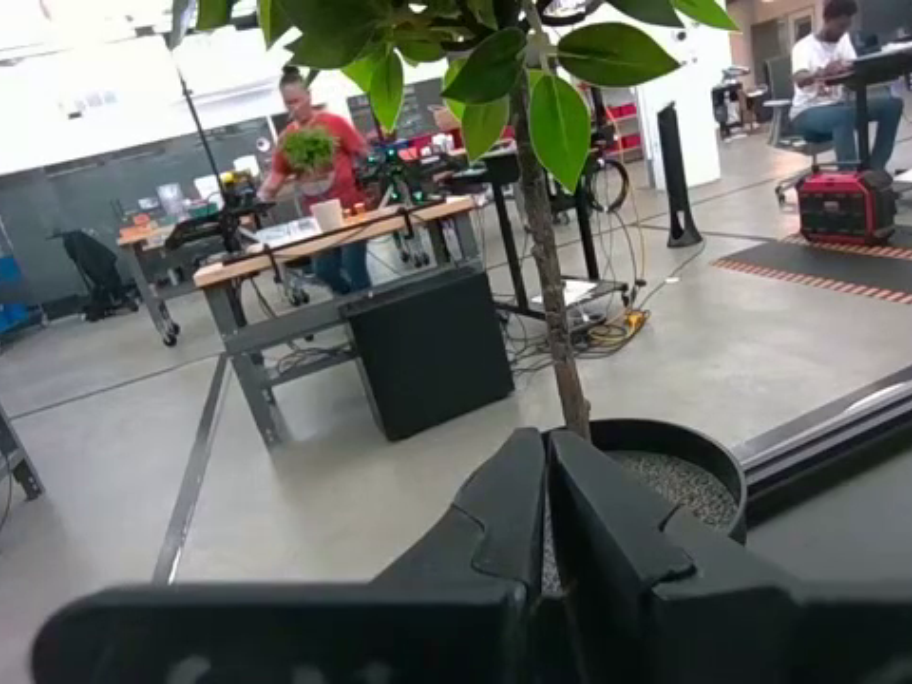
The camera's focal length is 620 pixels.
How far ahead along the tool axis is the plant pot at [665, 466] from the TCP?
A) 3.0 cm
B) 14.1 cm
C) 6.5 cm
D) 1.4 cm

B

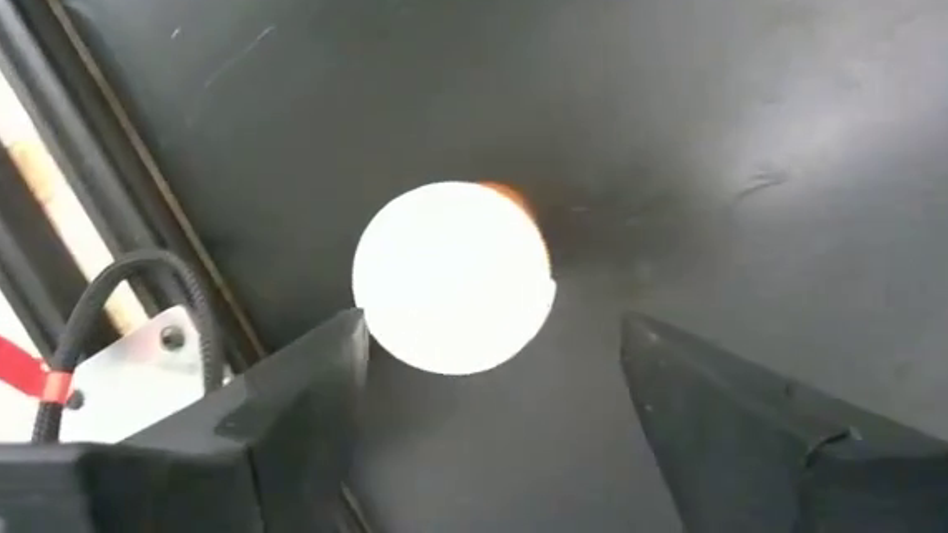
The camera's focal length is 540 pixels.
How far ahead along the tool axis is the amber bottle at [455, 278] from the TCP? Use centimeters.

1.3 cm.

